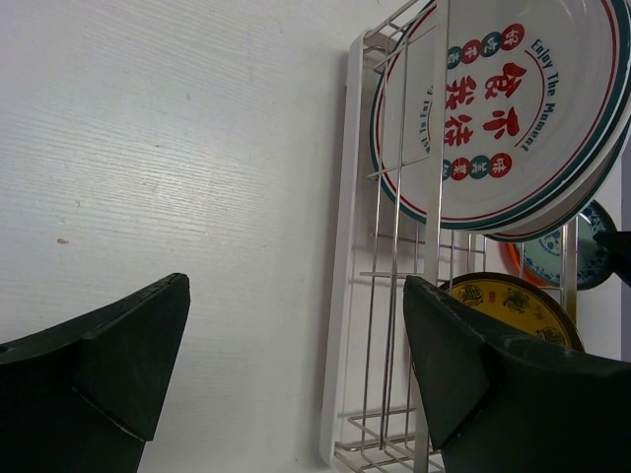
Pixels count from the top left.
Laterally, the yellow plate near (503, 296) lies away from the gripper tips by 7.4 inches to the right.
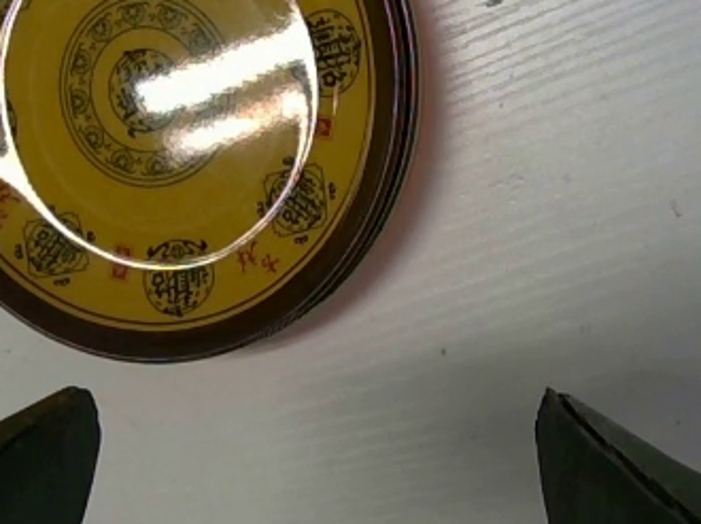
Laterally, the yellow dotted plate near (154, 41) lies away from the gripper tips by 2.0 inches to the left.
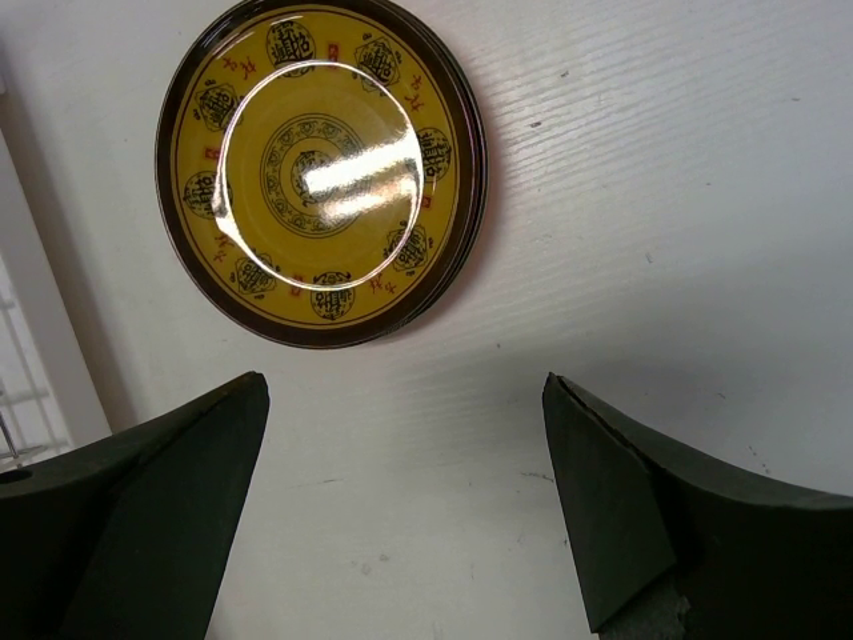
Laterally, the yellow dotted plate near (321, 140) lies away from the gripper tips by 1.6 inches to the left.
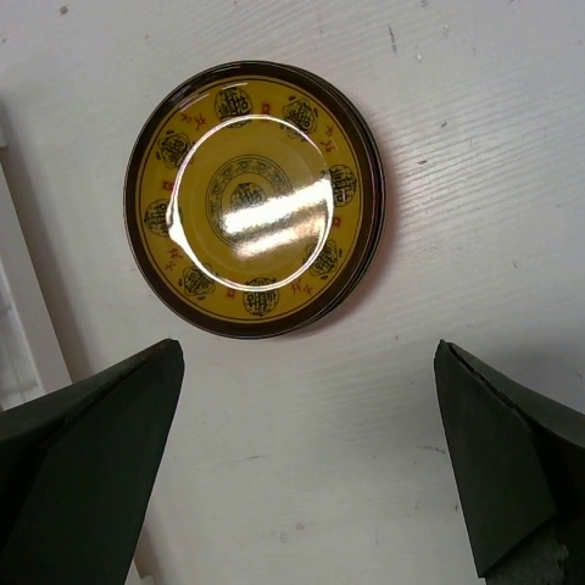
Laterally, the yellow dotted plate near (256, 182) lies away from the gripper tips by 1.4 inches to the left.
